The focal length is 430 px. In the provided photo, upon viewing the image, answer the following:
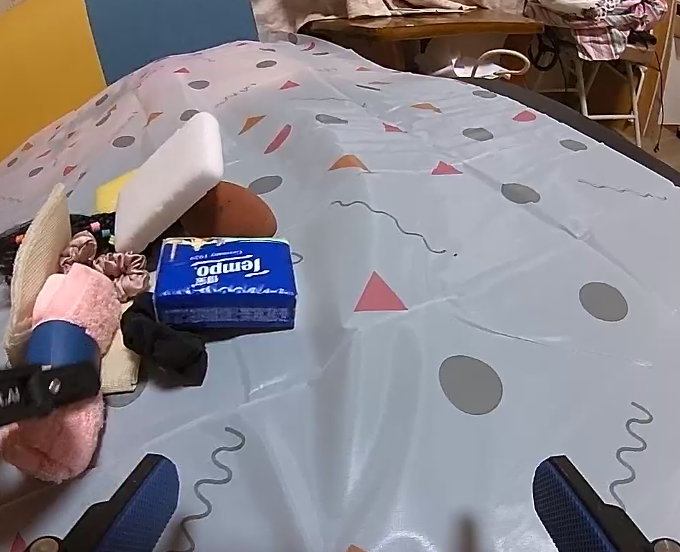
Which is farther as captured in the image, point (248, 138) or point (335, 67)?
point (335, 67)

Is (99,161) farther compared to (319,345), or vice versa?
(99,161)

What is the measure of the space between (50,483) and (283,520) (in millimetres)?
128

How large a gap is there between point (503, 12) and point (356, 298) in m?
1.29

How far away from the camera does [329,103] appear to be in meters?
0.45

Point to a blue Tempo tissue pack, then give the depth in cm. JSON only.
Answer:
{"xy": [227, 286], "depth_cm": 20.5}

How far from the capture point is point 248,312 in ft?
0.69

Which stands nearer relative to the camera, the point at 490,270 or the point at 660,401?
the point at 660,401

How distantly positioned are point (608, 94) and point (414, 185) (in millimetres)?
1787

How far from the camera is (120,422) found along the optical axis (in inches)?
7.47

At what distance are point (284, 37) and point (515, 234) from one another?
32.33 inches

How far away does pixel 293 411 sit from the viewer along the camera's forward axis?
0.18 m

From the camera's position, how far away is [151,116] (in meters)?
0.50

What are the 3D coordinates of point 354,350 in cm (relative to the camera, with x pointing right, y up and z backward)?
(0.7, -3.6, -20.3)

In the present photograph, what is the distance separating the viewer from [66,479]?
162 millimetres

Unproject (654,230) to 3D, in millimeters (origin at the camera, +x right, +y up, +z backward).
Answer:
(237, 44, -260)

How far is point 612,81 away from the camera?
1436mm

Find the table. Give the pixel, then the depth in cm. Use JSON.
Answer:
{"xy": [497, 300], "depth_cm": 22.0}

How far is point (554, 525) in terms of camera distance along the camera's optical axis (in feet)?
0.28
